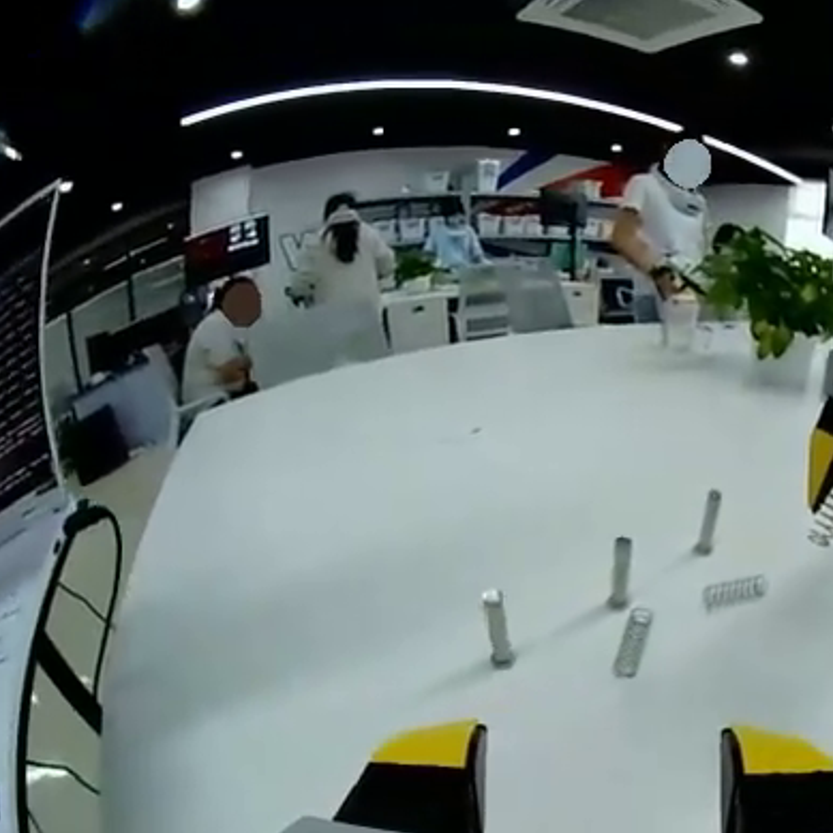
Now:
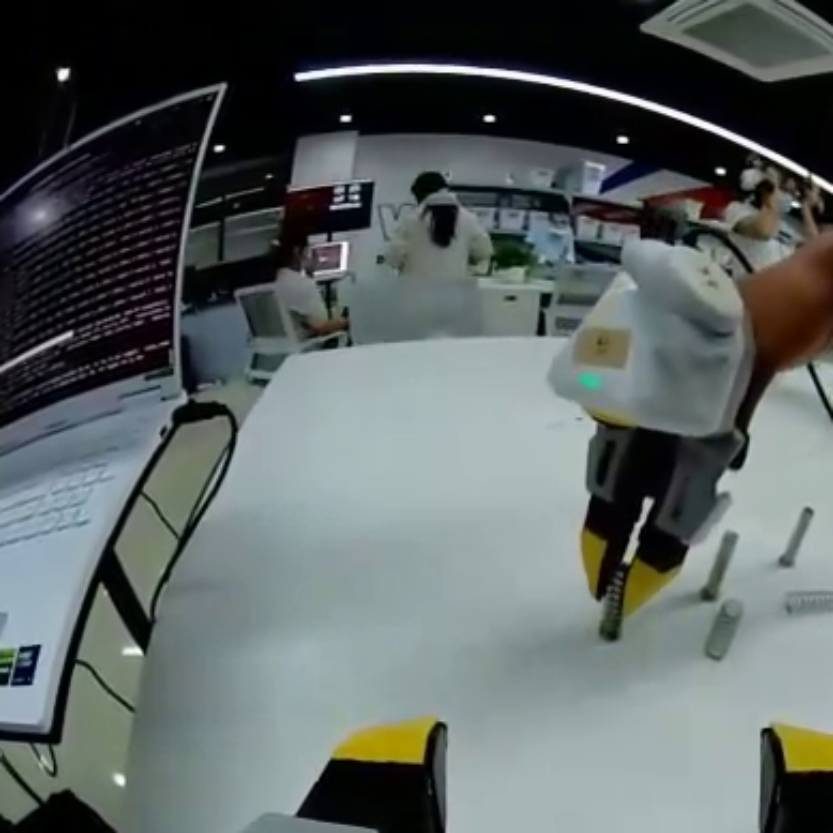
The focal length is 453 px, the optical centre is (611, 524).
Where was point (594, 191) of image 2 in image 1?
[491, 187]
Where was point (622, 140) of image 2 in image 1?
[513, 132]
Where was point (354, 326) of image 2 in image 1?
[257, 370]
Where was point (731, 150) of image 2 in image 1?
[624, 126]
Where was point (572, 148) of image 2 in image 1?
[466, 148]
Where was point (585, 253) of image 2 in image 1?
[492, 250]
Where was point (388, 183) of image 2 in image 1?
[286, 212]
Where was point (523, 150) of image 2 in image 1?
[417, 158]
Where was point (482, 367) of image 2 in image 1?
[382, 390]
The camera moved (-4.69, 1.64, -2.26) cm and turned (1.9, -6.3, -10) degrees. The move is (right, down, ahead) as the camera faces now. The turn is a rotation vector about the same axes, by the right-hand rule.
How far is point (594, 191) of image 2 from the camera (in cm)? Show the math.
Same point in image 1: (491, 187)
Lens distortion: too large to triangulate
Depth by eye ≈ 460.7 cm
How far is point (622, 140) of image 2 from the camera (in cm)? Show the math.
Same point in image 1: (513, 132)
Lens distortion: too large to triangulate
Depth by eye ≈ 425.3 cm
